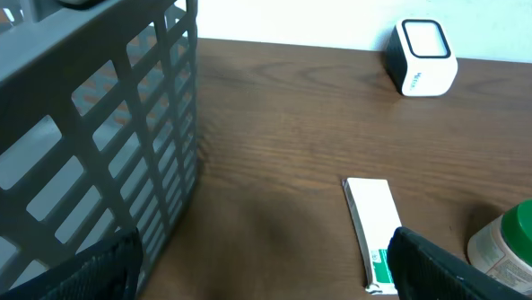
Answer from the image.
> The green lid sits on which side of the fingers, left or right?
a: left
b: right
b
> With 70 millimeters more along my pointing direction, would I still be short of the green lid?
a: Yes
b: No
a
